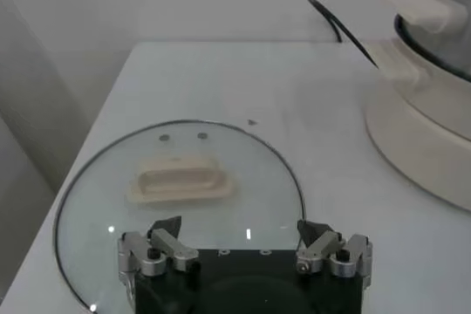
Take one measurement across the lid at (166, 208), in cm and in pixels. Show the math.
True size ≈ 28.6 cm
Edges: (55, 250), (286, 163)
Apparent size = √((286 - 55)² + (250 - 163)²) = 247 px
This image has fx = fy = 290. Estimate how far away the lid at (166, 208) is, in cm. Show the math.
Distance = focal length · true size / apparent size = 290 · 28.6 / 247 = 33.6 cm
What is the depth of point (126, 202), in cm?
33.6
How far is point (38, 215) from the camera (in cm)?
74.9
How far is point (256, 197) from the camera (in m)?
0.34
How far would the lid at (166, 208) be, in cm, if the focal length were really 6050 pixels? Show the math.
Distance = focal length · true size / apparent size = 6050 · 28.6 / 247 = 700.5 cm
